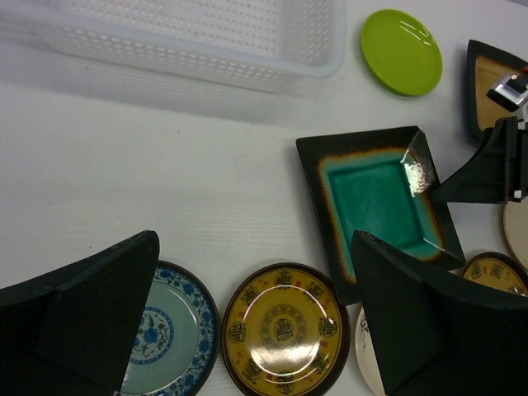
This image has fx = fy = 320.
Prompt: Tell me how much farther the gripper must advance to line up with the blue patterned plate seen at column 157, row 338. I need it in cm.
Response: 1.5 cm

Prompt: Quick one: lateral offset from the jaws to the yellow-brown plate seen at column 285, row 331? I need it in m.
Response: 0.027 m right

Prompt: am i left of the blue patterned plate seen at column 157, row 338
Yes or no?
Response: no

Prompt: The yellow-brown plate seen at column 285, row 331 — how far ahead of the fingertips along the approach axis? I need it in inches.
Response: 1.3 in

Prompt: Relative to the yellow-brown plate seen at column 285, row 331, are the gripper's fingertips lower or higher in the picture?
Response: higher

